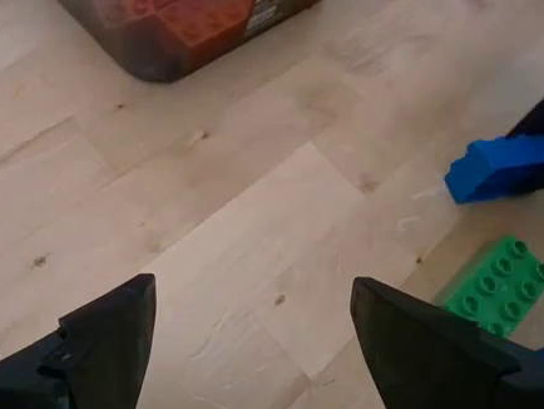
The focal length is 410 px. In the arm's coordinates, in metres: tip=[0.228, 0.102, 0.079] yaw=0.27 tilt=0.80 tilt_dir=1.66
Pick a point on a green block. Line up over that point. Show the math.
Green block: pixel (494, 290)
Going straight down, the gripper lands at: (204, 351)
Error right in the image ~ 0.144 m
Error up in the image ~ 0.029 m
Image right, in the arm's axes = (cos(yaw), sin(yaw)) = (cos(0.27), sin(0.27)) = (0.964, 0.267)
Image up, in the arm's axes = (-sin(yaw), cos(yaw)) = (-0.267, 0.964)
Move = error right * image right + error up * image up = 0.144 * (0.964, 0.267) + 0.029 * (-0.267, 0.964) = (0.131, 0.066) m
Target = tip + move = (0.228, 0.102) + (0.131, 0.066) = (0.359, 0.168) m
Distance to move = sqrt(0.131**2 + 0.066**2) = 0.147 m
Lined up before moving (within 0.02 m)? 0.147 >= 0.02, so no
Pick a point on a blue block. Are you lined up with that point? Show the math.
Blue block: pixel (503, 161)
Going straight down, the gripper lands at: (204, 351)
Error right in the image ~ 0.162 m
Error up in the image ~ 0.101 m
Image right, in the arm's axes = (cos(yaw), sin(yaw)) = (cos(0.27), sin(0.27)) = (0.964, 0.267)
Image up, in the arm's axes = (-sin(yaw), cos(yaw)) = (-0.267, 0.964)
Move = error right * image right + error up * image up = 0.162 * (0.964, 0.267) + 0.101 * (-0.267, 0.964) = (0.129, 0.141) m
Target = tip + move = (0.228, 0.102) + (0.129, 0.141) = (0.357, 0.243) m
Distance to move = sqrt(0.129**2 + 0.141**2) = 0.191 m
Lined up (within 0.02 m)? 0.191 >= 0.02, so no
